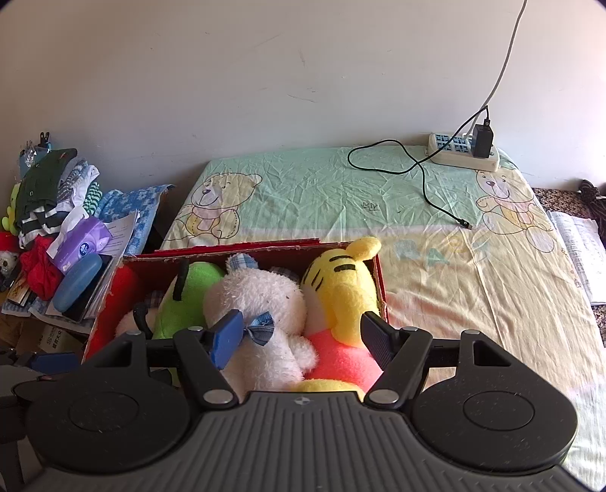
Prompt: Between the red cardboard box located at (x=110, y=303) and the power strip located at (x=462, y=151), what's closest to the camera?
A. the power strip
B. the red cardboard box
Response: B. the red cardboard box

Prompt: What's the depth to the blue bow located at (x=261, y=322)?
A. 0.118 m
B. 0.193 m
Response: B. 0.193 m

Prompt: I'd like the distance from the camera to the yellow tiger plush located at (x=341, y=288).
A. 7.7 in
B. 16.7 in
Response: A. 7.7 in

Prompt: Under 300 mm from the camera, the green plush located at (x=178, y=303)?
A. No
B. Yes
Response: B. Yes

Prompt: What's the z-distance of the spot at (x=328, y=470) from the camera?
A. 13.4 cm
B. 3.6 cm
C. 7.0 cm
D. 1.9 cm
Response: B. 3.6 cm

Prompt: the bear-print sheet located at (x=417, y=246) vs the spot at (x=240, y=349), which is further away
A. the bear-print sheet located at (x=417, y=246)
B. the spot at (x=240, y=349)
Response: A. the bear-print sheet located at (x=417, y=246)

